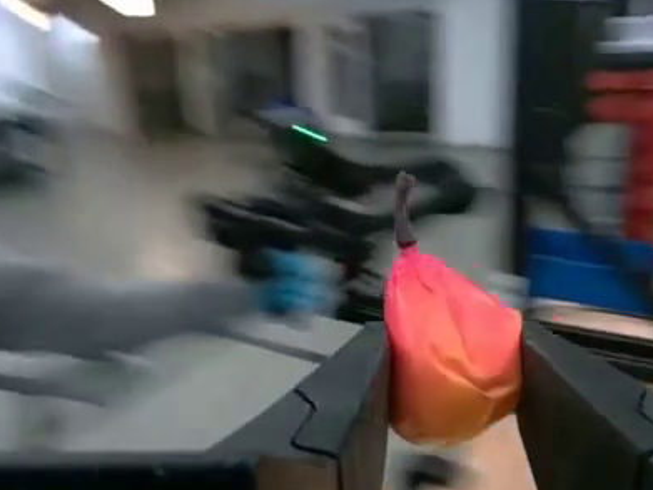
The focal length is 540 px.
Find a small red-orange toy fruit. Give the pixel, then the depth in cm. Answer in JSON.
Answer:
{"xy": [453, 363], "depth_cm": 9.1}

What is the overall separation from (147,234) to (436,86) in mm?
2898

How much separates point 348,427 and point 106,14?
6119 millimetres

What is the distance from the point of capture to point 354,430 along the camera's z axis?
0.214 ft

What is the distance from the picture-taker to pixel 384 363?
0.289 ft

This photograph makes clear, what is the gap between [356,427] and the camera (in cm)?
6.6

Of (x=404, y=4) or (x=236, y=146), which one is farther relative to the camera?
(x=236, y=146)

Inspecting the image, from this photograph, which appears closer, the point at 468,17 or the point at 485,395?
the point at 485,395

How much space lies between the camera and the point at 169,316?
622 mm

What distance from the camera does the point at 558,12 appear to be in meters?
0.517

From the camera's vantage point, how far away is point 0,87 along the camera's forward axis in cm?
482.3

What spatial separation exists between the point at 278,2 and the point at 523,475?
5407mm

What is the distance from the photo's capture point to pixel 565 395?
0.239 feet

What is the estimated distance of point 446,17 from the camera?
16.002 ft

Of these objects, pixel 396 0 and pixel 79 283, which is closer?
pixel 79 283

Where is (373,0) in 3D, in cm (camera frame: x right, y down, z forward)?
(44.6, -226.1, 499.5)

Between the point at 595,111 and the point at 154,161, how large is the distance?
18.126 ft

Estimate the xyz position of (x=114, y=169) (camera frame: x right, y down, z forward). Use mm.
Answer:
(-2015, -724, 5500)
